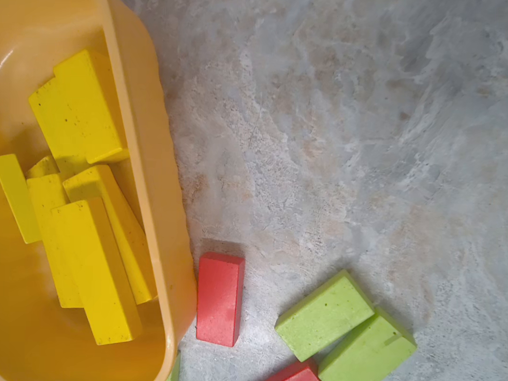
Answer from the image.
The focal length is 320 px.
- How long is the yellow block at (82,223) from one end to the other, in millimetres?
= 89
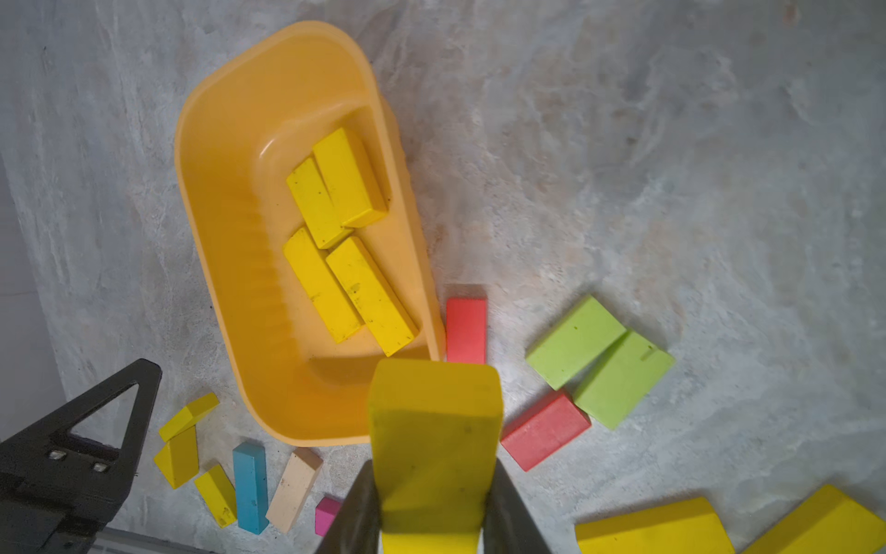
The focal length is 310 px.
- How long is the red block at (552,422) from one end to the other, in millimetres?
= 59
